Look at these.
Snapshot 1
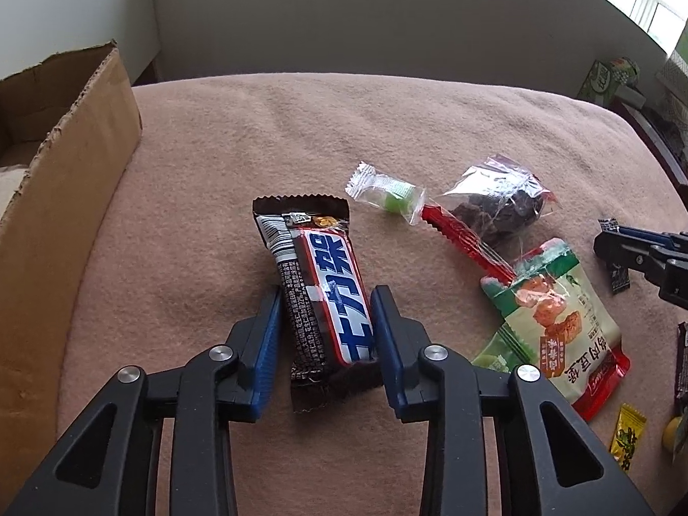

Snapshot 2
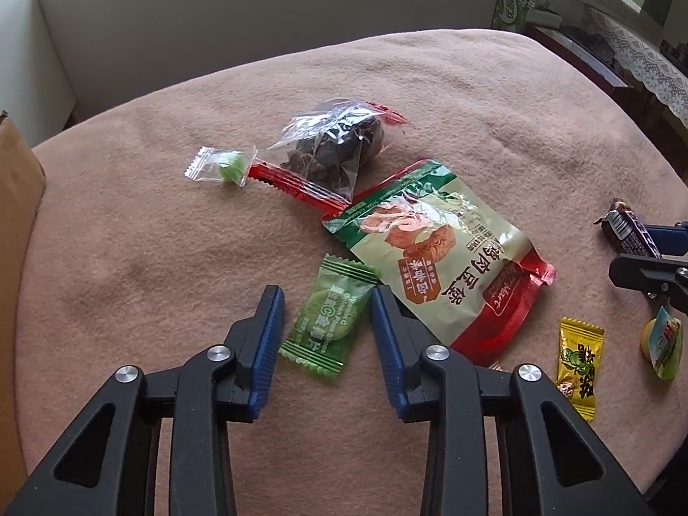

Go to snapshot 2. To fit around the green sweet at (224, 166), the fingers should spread 0.7 inches.
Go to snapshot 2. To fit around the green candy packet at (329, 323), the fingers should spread 0.9 inches.
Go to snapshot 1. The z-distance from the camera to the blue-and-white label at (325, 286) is 4.2 inches.
